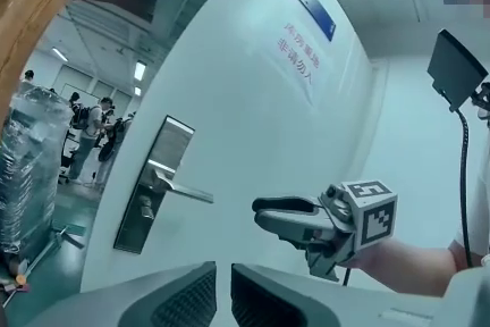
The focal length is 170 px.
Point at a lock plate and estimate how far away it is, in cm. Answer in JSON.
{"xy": [153, 190], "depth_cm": 34.8}
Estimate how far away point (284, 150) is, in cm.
48.7
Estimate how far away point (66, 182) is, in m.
2.041
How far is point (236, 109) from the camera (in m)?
0.388
